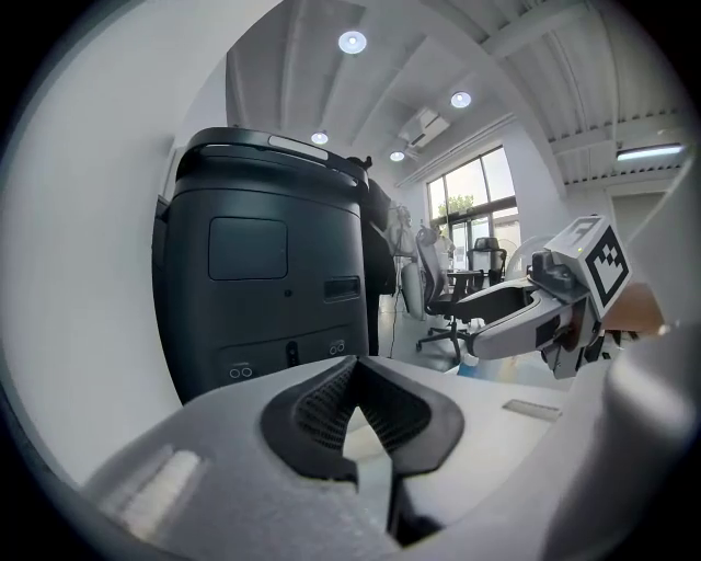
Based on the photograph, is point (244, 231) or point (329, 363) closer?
point (329, 363)

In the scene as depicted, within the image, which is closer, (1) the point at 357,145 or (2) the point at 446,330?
(2) the point at 446,330

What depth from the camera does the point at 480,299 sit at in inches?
7.36

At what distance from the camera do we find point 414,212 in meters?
6.076

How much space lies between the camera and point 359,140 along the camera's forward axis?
467.6cm

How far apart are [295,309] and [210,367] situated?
21.3cm

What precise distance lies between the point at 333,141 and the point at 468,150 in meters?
4.284

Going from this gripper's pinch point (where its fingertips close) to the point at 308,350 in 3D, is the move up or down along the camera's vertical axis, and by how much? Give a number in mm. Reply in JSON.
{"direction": "down", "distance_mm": 118}

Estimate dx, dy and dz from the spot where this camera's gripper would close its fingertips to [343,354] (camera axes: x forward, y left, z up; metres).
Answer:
(0.315, 0.035, -0.157)

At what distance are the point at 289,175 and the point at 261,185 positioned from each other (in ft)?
0.226

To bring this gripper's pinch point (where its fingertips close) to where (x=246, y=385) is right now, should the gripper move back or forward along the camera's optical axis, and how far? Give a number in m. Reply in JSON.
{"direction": "back", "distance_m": 0.048}

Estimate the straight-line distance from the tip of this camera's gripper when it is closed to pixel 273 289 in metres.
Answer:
0.269

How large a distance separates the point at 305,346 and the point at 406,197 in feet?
23.218

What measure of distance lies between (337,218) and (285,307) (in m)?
0.256

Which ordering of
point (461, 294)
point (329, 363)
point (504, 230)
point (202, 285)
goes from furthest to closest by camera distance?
point (504, 230), point (461, 294), point (202, 285), point (329, 363)

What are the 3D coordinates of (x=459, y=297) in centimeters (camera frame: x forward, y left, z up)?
(126.5, -90.3, -17.4)

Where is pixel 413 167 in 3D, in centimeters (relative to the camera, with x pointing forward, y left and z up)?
(523.8, -220.6, 404.7)

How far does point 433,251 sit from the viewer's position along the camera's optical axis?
1.531 meters

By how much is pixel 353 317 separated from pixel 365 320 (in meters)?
0.064

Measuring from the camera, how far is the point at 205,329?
0.241 metres

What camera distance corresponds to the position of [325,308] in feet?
1.286

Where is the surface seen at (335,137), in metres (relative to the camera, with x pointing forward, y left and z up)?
(4.564, 0.589, 4.679)

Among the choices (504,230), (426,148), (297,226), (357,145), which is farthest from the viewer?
(357,145)

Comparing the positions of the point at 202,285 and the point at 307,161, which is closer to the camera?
the point at 202,285

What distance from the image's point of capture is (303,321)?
1.171ft

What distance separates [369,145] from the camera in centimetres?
486.1

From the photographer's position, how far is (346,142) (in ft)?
15.961
